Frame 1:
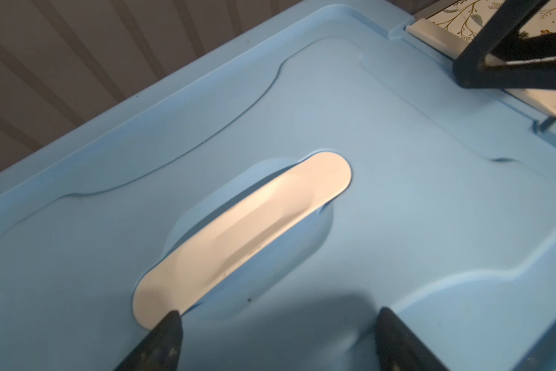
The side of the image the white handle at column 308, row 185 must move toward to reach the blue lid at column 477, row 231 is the right.
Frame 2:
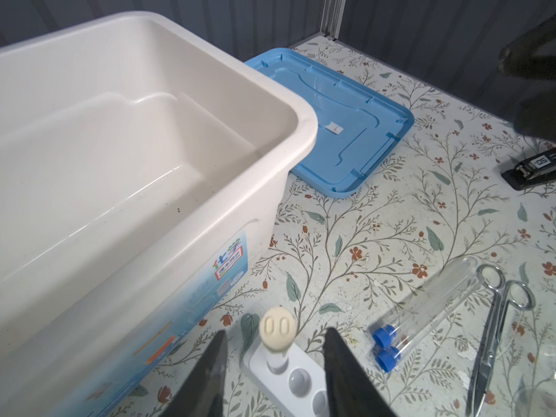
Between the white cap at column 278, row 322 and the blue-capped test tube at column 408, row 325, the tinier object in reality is the white cap.
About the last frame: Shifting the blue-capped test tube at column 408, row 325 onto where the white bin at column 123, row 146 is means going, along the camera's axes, 31.9 centimetres to the left, 18.2 centimetres up and 3.1 centimetres forward.
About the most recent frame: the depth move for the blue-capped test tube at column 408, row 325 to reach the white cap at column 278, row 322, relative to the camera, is closer
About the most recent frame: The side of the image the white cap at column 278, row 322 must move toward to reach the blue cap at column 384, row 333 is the right.
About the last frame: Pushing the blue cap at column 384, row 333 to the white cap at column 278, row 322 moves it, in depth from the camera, closer
